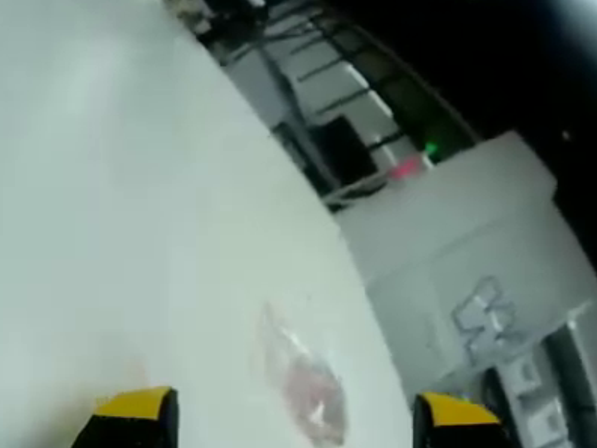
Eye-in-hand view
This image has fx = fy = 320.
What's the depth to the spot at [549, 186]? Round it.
2.3 metres
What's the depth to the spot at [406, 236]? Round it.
2.7 metres
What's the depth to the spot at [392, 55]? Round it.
4.0 metres
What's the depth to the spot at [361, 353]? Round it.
0.5 metres
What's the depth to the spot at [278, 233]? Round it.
0.4 metres
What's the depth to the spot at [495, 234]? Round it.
2.4 metres
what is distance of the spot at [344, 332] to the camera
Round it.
0.5 metres
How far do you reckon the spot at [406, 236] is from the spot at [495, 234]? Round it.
0.8 metres
